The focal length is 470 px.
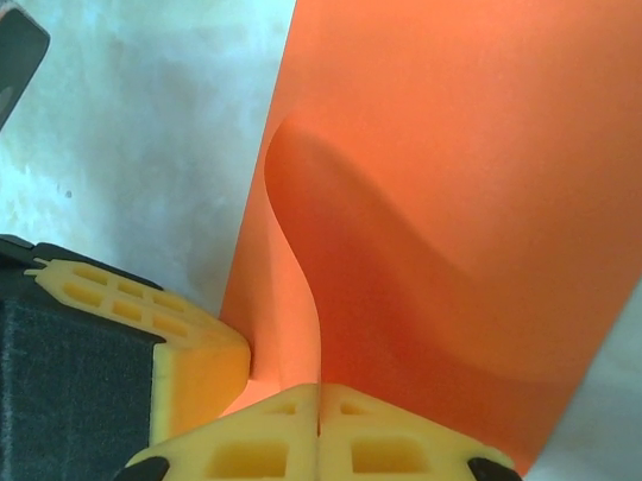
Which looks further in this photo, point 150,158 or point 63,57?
point 63,57

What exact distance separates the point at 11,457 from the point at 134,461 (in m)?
0.055

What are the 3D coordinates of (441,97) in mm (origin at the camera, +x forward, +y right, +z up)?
(101, 26, 31)

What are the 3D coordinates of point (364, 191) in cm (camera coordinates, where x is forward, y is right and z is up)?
(11.5, 1.1, 1.2)

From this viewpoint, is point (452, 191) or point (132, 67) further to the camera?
point (132, 67)

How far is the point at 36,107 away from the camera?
22.0 cm

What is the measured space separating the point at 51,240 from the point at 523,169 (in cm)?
21.6

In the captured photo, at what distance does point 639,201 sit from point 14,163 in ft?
0.887

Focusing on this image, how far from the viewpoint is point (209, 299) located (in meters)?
0.156

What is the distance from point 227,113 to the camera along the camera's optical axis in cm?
14.2

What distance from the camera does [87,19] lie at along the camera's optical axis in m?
0.184

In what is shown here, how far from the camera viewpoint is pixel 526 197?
0.093 m

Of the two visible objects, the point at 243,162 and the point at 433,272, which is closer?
the point at 433,272

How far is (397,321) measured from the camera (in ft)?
0.372

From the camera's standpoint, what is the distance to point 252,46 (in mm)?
133

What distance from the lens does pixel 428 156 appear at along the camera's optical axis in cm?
10.4

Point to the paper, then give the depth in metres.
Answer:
[485, 178], 0.097 metres

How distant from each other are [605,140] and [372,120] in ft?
0.161
